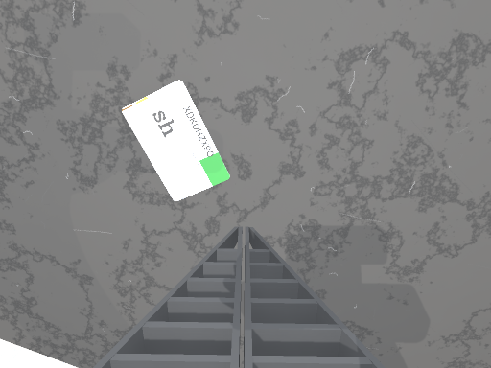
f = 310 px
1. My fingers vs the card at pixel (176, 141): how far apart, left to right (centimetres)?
Something like 5.4 centimetres left.
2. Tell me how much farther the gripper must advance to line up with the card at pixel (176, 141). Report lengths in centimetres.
The card at pixel (176, 141) is 13.3 centimetres ahead.
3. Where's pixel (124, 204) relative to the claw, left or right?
It's left for pixel (124, 204).
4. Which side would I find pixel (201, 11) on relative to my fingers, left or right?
Left, judging by the image.
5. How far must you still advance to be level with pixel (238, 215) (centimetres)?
Roughly 13.3 centimetres ahead of the tips.
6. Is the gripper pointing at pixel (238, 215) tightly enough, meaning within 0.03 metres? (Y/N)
N.
